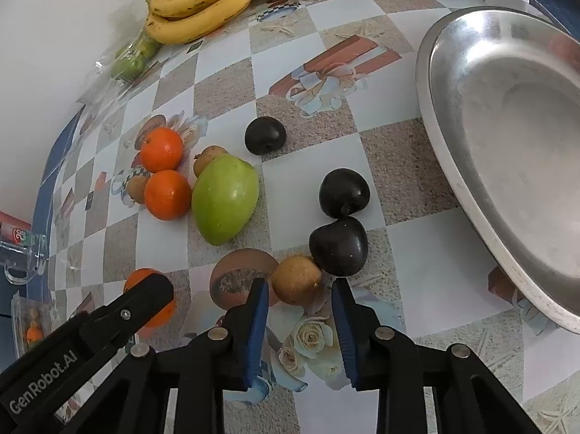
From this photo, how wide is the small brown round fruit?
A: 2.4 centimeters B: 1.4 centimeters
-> A
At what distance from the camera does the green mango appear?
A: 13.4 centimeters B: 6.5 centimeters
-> A
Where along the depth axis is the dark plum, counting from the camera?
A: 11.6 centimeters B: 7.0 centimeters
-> A
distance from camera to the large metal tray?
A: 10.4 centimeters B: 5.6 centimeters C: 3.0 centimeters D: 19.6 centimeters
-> A
